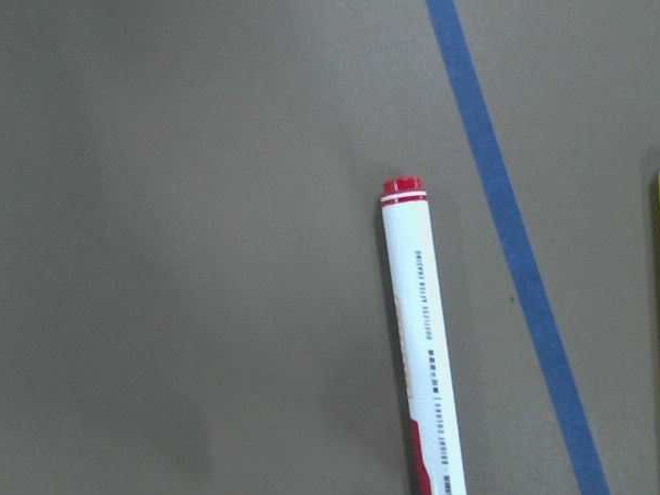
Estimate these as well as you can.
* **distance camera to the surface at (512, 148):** 7.2 inches.
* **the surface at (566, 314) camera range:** 7.1 inches.
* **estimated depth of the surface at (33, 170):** 6.9 inches.
